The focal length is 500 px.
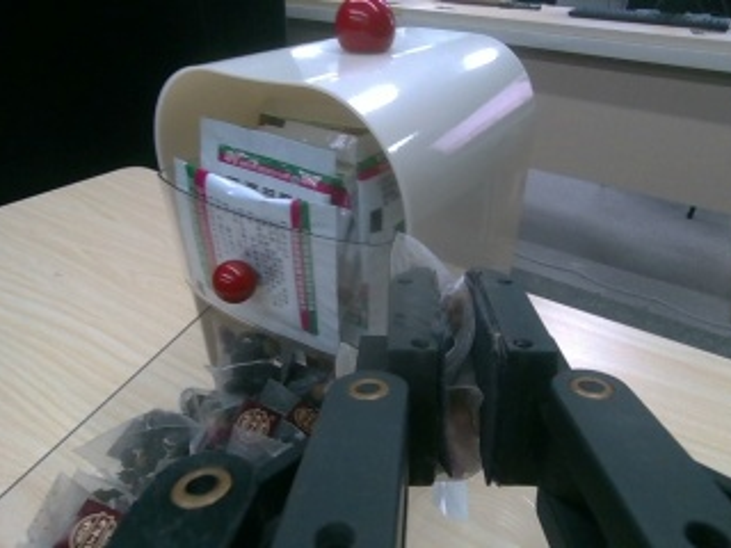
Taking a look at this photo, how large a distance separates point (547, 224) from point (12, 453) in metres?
1.90

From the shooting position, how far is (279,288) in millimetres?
202

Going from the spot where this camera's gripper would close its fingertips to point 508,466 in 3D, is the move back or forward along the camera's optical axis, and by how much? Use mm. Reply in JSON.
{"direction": "back", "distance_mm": 32}

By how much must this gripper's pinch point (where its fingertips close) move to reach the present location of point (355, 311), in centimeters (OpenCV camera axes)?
(-2.1, 0.9, 8.8)

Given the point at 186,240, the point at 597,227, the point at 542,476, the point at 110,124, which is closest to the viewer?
the point at 542,476

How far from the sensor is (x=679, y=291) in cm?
156.2

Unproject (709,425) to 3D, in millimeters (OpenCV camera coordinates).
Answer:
(224, 99, 305)

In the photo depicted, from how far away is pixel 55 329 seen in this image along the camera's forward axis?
395 mm

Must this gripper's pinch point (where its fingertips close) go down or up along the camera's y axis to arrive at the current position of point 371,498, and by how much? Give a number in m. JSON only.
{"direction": "down", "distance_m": 0.017}

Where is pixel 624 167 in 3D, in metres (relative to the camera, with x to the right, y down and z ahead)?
(0.772, -0.316, 1.417)

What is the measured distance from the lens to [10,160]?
1.00 m

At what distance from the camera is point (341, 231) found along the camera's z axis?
0.583 feet

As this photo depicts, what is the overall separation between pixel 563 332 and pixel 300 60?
29.2cm

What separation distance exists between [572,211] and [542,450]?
6.972 feet

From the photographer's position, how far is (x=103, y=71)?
1087mm

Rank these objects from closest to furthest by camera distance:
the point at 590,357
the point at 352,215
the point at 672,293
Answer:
the point at 352,215
the point at 590,357
the point at 672,293

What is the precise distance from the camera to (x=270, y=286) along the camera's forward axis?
20.4cm

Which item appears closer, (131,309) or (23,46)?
(131,309)

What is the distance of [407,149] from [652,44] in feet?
4.55

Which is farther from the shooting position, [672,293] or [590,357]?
[672,293]

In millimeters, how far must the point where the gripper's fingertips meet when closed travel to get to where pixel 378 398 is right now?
46

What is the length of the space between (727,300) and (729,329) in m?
0.16

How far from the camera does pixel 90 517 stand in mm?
190

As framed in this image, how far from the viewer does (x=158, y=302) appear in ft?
1.39

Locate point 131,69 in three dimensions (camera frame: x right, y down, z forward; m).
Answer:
(-0.514, -0.452, 1.133)

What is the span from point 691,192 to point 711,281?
1.421 ft
